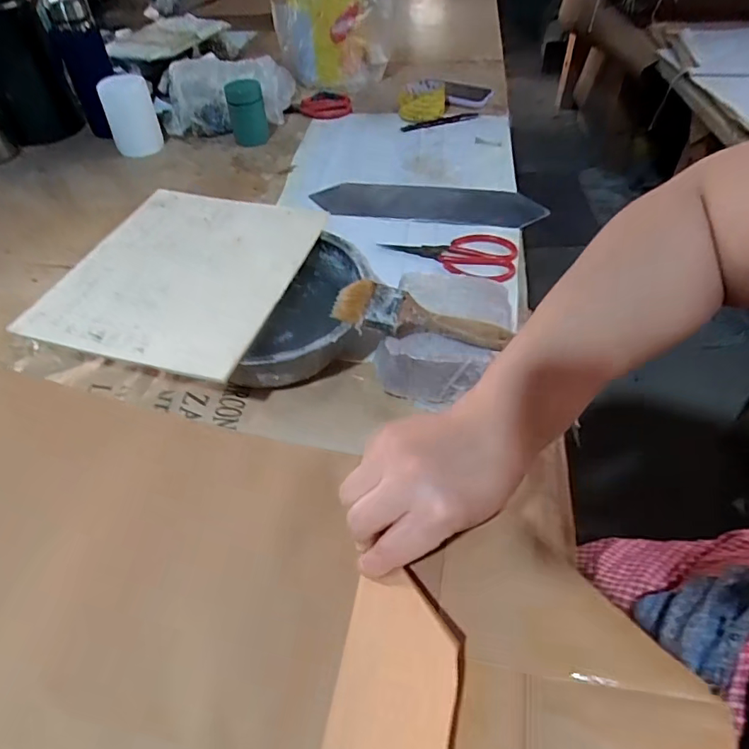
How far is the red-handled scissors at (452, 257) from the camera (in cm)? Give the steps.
Edges: (380, 243), (516, 269)
True size across the line of sight ≈ 18.2 cm
Size in pixels = √((516 - 380)² + (269 - 243)²) = 138 px
Focal length ≈ 510 px
Distance from the camera = focal length × true size / size in pixels = 510 × 18.2 / 138 = 67.3 cm
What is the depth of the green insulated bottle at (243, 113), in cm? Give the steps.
Edges: (240, 79), (254, 146)
True size across the line of sight ≈ 12.4 cm
Size in pixels = √((254 - 240)² + (146 - 79)²) = 68 px
Distance from the camera = focal length × true size / size in pixels = 510 × 12.4 / 68 = 93.0 cm
